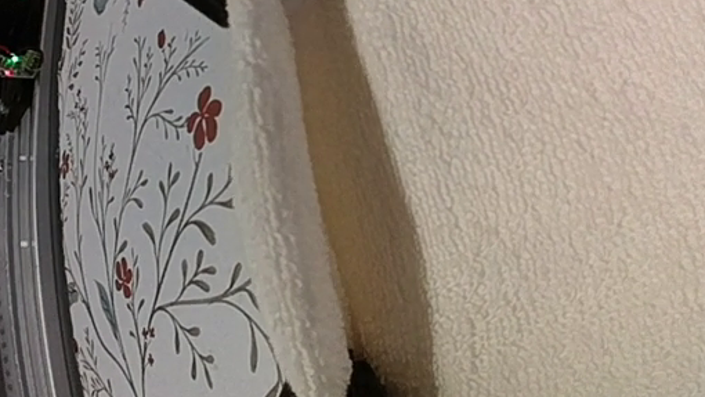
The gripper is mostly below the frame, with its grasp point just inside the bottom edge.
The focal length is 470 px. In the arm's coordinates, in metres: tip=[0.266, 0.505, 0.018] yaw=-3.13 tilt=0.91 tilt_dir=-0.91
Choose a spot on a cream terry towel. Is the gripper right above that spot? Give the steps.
Cream terry towel: pixel (531, 58)
Where the gripper would land: (332, 380)
Offset right in the picture ≈ 0.049 m
Offset up in the picture ≈ 0.059 m
Picture right, in the arm's axes = (cos(yaw), sin(yaw)) = (cos(-3.13), sin(-3.13)) = (-1.000, -0.012)
Picture up, in the arm's axes = (-sin(yaw), cos(yaw)) = (0.012, -1.000)
Move = offset right × picture right + offset up × picture up = 0.049 × (-1.000, -0.012) + 0.059 × (0.012, -1.000) = (-0.048, -0.060) m
Target = tip + move = (0.266, 0.505) + (-0.048, -0.060) = (0.218, 0.445) m
Length of the move = √((-0.048)² + (-0.060)²) = 0.077 m
Lined up (within 0.02 m)? 0.077 ≥ 0.02, so no
